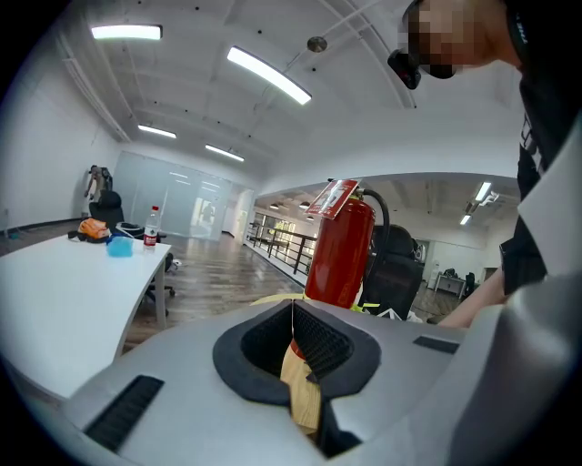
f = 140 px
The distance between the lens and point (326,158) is 2.80 m.
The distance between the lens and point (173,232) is 3.90 m.
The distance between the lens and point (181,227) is 4.07 m.
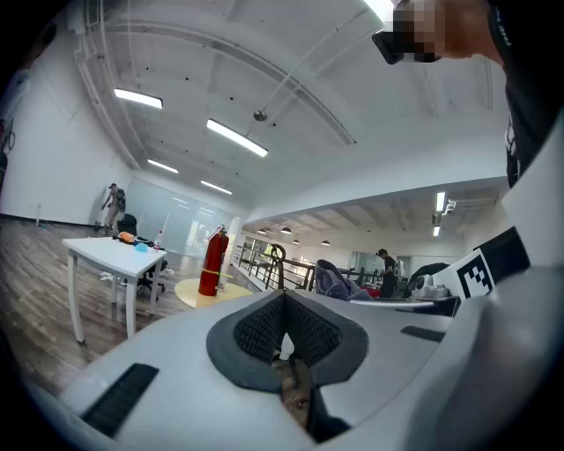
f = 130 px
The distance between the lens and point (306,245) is 6.81 m.
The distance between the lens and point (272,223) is 6.31 m.
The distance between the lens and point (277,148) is 3.34 m.
